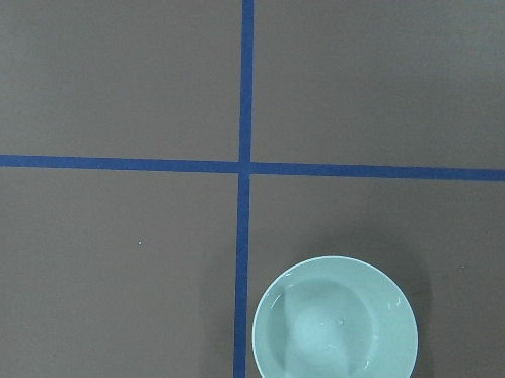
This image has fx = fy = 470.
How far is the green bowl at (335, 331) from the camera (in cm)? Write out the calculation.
Actual size ≈ 12.2 cm
Edges: (253, 339), (417, 339)
Size in pixels = 417 - 253 = 164 px
Depth = focal length × actual size / size in pixels = 470 × 12.2 / 164 = 35.0 cm
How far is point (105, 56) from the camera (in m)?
0.410
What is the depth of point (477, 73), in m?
0.404
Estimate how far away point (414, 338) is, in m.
0.350
